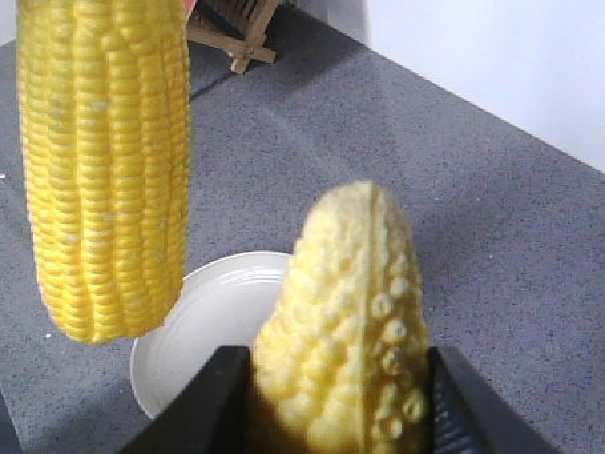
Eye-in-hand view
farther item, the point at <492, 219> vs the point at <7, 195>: the point at <7, 195>
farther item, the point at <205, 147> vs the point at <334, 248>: the point at <205, 147>
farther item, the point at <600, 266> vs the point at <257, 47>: the point at <257, 47>
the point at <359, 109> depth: 833 mm
